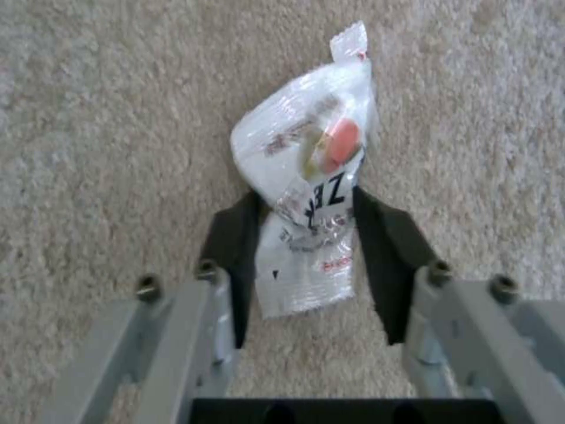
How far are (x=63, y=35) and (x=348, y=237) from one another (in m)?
0.133

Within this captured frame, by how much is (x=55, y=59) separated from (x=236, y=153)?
0.080 meters

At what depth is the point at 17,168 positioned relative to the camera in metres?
0.114

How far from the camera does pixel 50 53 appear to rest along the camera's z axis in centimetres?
11.6

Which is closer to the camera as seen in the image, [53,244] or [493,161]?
[53,244]

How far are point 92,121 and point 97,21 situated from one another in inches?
1.24

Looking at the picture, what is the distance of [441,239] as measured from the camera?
0.144 m

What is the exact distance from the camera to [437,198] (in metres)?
0.144

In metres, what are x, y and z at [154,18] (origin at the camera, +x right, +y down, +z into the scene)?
(-0.055, -0.063, 0.123)

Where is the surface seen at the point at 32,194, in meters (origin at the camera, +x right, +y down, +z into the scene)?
(-0.100, -0.006, 0.115)

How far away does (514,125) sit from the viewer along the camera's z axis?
0.497 feet

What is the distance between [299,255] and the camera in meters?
0.121

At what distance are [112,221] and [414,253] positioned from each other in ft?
0.383

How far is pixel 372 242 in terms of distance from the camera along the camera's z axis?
0.339ft

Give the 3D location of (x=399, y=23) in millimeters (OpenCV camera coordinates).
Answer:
(59, -71, 141)

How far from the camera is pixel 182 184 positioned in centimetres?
12.6

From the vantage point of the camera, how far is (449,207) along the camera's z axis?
0.476 feet

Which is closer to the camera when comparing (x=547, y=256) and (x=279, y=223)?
(x=279, y=223)

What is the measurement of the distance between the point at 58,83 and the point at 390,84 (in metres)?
0.147

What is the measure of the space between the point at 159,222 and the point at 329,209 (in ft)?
0.238

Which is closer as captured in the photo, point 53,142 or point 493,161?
point 53,142
